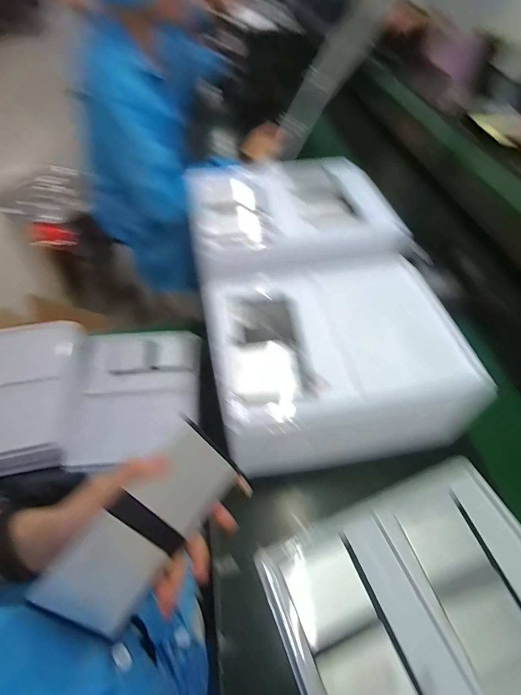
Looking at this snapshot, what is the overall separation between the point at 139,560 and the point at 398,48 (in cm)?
251.4

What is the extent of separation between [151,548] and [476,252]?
3.484 ft

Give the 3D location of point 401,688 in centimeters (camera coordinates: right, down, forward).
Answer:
(14.3, 34.6, 36.5)

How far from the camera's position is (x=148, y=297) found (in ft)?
5.227

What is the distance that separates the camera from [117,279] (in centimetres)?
163.8

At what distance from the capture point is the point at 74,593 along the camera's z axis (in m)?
0.287

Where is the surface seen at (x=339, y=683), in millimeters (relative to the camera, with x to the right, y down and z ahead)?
(81, 340, 364)

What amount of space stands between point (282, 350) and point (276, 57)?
113.0cm

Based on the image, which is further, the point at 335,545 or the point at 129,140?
the point at 129,140

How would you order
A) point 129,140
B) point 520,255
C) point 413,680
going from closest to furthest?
point 413,680 → point 129,140 → point 520,255

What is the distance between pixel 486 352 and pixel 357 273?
1.904 feet

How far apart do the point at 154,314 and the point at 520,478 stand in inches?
55.07

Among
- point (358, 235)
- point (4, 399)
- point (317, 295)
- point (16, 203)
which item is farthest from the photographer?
point (16, 203)

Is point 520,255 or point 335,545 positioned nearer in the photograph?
point 335,545

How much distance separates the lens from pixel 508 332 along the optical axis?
0.916 metres

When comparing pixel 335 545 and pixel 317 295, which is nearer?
pixel 335 545

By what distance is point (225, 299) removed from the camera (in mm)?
518

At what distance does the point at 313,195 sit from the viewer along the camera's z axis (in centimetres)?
62.7

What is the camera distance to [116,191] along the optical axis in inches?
36.13

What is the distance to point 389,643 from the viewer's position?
387 millimetres

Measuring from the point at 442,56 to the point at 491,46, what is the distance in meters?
0.222

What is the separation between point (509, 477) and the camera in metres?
0.752

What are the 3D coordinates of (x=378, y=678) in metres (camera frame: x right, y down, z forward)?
(0.121, 0.339, 0.369)
